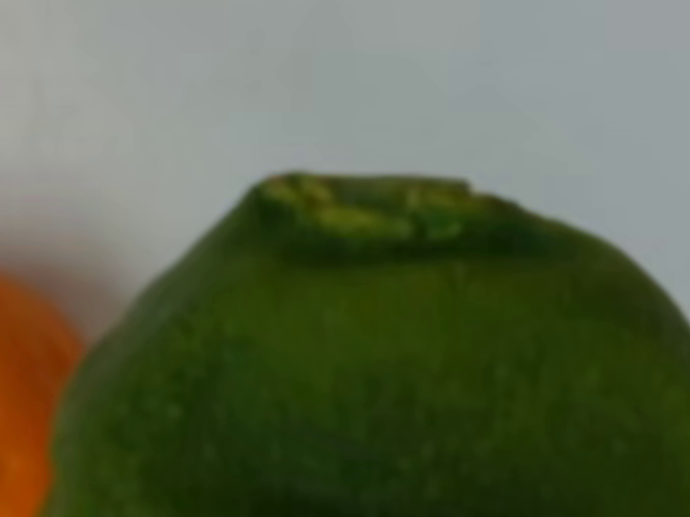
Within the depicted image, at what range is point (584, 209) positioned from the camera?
249 millimetres

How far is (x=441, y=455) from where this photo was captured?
79 mm

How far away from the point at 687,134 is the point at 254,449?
0.191 metres

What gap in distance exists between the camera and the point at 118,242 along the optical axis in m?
0.235

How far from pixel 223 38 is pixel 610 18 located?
0.079 meters

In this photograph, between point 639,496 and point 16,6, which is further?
point 16,6

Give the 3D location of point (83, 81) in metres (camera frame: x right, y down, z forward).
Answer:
(-0.050, -0.034, 0.229)

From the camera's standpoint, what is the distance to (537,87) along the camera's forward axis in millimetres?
243

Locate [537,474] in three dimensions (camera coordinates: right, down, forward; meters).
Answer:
(0.013, 0.014, 0.079)

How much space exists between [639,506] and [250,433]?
1.05 inches

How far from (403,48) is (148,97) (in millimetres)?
51

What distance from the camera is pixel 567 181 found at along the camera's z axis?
247 mm

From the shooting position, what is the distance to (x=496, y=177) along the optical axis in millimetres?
245

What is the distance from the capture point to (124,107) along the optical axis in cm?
23.1

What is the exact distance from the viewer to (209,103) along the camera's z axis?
0.764ft

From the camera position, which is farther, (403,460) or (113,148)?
(113,148)

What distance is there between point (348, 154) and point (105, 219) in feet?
0.164

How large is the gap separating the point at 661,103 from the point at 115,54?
11.2cm

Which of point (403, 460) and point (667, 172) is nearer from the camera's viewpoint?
point (403, 460)

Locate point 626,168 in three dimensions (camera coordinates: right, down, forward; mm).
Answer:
(59, -19, 249)

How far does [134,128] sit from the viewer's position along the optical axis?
0.760ft
